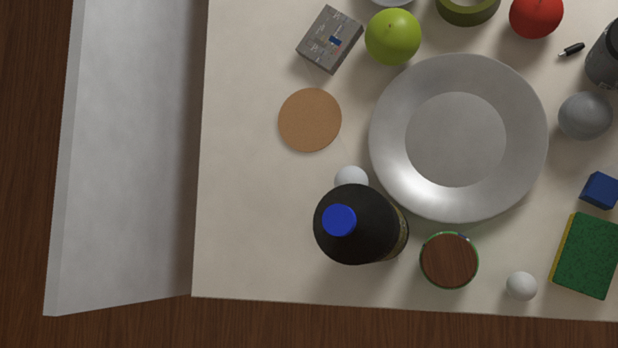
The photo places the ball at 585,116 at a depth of 26 in.
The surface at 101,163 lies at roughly 29 in from the camera.
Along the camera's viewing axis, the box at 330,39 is 32 in out.
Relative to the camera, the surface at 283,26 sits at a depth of 34 in.
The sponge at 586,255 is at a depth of 26 in.
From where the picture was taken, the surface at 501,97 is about 30 in away.
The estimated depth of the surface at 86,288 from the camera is 28 in.
